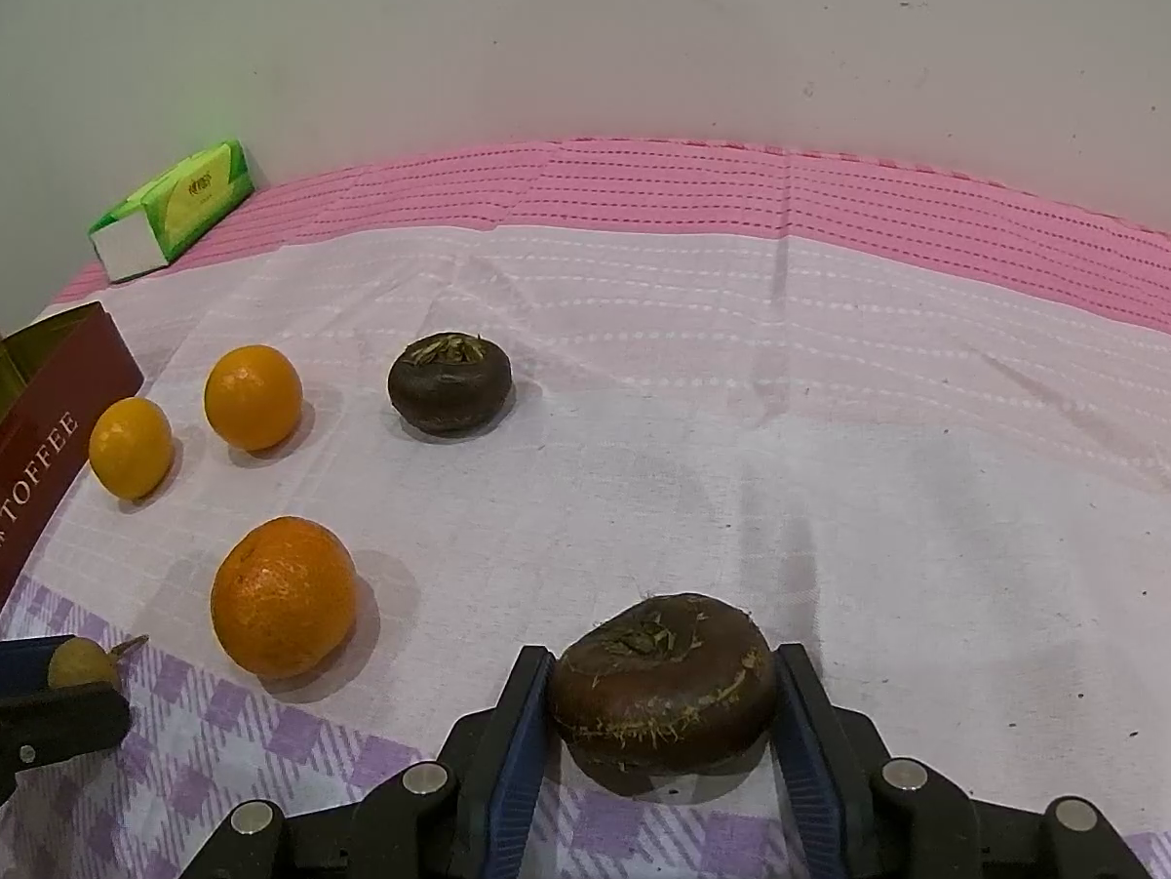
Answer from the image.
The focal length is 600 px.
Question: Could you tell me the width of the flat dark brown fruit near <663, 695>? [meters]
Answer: Something like 0.040m.

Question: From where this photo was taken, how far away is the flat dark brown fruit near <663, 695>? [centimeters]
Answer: Looks like 9.5cm.

